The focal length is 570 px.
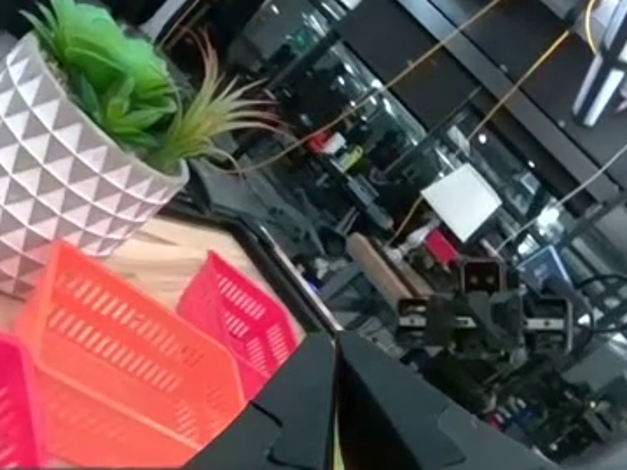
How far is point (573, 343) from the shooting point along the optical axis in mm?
573

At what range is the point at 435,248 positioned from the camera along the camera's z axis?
8.408ft

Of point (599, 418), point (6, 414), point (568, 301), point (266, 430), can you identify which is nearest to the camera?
point (266, 430)

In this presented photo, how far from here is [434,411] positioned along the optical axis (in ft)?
0.24

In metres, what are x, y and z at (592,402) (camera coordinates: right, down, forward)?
(0.975, 0.589, 2.008)

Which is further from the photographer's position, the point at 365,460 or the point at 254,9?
the point at 254,9

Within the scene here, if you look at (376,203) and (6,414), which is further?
(376,203)

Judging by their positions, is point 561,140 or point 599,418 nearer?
point 599,418

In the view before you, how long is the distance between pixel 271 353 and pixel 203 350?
164mm

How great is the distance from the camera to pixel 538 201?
15.584 feet

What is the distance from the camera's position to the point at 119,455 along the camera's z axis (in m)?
0.33

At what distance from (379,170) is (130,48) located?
14.944ft

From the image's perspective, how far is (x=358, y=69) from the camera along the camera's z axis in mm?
4901

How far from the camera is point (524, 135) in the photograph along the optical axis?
4.81m

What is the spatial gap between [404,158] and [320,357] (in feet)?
15.88

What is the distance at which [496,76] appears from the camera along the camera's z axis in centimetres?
482.9

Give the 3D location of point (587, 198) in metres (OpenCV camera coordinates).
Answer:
(2.181, -0.287, 4.658)

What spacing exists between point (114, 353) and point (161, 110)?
6.50 inches

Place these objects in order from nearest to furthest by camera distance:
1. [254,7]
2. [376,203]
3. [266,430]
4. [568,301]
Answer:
[266,430] < [568,301] < [376,203] < [254,7]

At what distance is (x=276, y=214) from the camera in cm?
489.4

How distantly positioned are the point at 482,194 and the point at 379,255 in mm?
468

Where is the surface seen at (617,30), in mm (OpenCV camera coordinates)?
(1566, -1054, 3053)

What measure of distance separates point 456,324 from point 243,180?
455.1 centimetres
